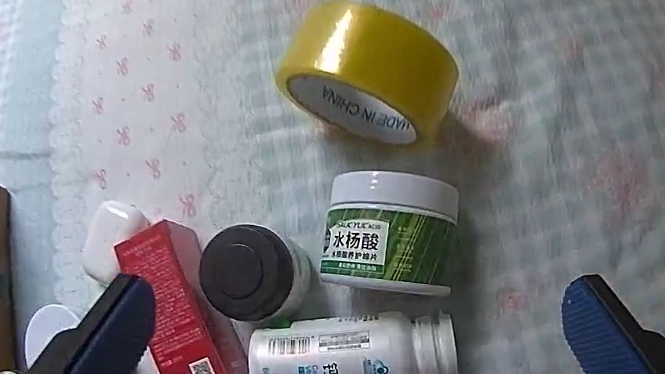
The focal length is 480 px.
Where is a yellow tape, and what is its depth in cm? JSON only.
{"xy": [363, 68], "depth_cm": 22.2}
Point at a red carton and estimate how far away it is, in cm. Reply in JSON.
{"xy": [198, 351], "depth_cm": 23.7}
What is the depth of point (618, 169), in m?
0.265
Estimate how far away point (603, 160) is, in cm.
26.9
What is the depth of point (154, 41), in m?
0.351
